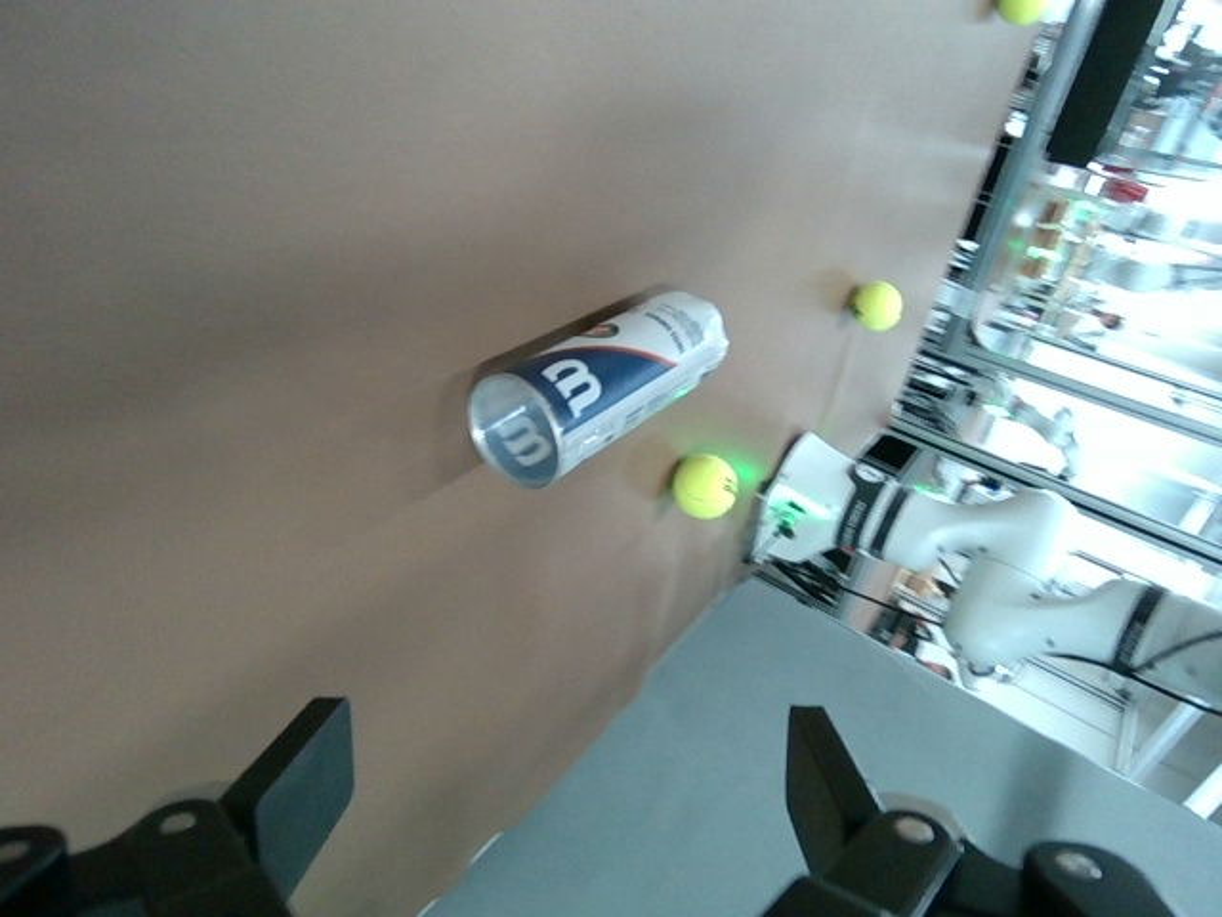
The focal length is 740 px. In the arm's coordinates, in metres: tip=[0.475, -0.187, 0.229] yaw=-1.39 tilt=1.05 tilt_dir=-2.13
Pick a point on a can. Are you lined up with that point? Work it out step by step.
Can: pixel (594, 390)
Spot straight below the gripper: (82, 387)
Error right in the image ≈ 0.228 m
Error up in the image ≈ -0.109 m
Image right, in the arm's axes = (cos(yaw), sin(yaw)) = (cos(-1.39), sin(-1.39)) = (0.180, -0.984)
Image up, in the arm's axes = (-sin(yaw), cos(yaw)) = (0.984, 0.180)
Move = error right × image right + error up × image up = 0.228 × (0.180, -0.984) + (-0.109) × (0.984, 0.180) = (-0.066, -0.244) m
Target = tip + move = (0.475, -0.187) + (-0.066, -0.244) = (0.409, -0.431) m
Distance to move = √((-0.066)² + (-0.244)²) = 0.253 m
Lined up (within 0.02 m)? 0.253 ≥ 0.02, so no
